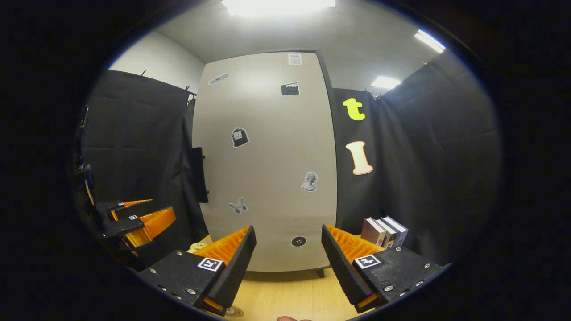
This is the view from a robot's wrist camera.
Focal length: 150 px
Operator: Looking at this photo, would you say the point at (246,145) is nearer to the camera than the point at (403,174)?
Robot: yes
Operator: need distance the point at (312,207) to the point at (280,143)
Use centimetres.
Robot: approx. 29.0 cm
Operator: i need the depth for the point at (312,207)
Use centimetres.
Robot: approx. 49.7 cm
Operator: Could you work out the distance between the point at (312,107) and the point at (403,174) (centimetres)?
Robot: approx. 77.5 cm
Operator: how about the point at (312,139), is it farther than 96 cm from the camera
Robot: no
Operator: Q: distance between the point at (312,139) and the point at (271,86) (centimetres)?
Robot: approx. 28.6 cm
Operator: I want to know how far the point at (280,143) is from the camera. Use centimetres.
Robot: approx. 49.4 cm
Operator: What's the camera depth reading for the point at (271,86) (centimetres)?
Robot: approx. 47.4 cm
